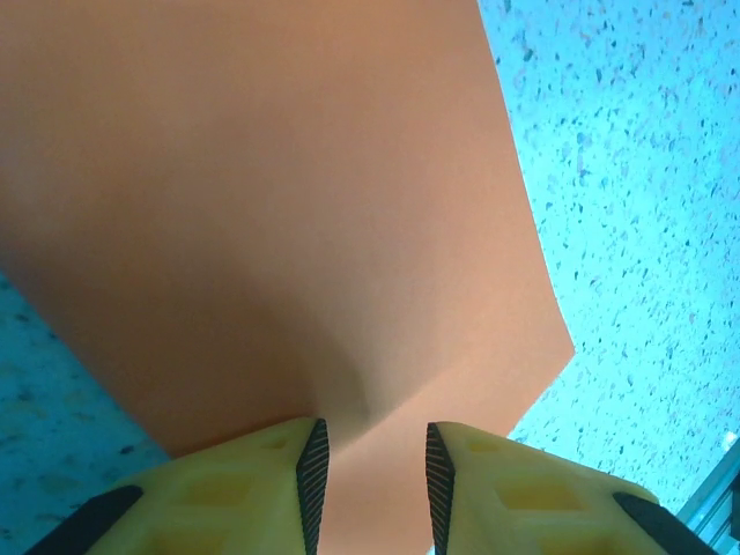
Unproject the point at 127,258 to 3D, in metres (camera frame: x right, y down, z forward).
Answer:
(-0.036, -0.003, 0.067)

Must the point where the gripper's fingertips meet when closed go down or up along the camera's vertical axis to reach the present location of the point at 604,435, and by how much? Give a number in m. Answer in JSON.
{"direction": "down", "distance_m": 0.022}

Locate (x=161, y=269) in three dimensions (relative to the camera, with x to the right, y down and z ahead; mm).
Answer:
(-33, -1, 70)

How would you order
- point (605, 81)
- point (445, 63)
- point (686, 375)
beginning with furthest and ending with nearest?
point (686, 375) > point (605, 81) > point (445, 63)

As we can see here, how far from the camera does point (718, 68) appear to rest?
14.1 cm

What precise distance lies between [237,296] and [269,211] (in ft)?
0.051

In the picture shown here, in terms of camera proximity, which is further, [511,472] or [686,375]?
[686,375]

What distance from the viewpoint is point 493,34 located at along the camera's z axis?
9.3cm

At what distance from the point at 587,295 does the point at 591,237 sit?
0.018 m

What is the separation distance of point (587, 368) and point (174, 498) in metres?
0.126

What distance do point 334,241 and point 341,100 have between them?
2.5cm

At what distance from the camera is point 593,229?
0.127 m

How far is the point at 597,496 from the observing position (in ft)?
0.201

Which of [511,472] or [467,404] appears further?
[467,404]

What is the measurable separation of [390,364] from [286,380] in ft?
0.079

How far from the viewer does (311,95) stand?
0.076 m

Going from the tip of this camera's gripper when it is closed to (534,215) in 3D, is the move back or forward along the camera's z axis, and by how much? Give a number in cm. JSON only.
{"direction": "forward", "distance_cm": 1.9}

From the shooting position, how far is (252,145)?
2.86 inches

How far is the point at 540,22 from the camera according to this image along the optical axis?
9.9 centimetres

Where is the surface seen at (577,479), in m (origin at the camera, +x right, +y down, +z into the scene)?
(0.031, 0.030, 0.066)

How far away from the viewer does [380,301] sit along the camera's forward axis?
0.307 ft

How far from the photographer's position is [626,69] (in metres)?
0.118

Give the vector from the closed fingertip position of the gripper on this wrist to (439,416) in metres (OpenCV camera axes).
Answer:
(0.016, 0.001, 0.019)

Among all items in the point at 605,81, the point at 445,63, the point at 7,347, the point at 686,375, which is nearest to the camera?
the point at 7,347

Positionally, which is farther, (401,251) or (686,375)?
(686,375)

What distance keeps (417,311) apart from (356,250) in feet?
0.071

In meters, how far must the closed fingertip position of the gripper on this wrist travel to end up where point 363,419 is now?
0.007
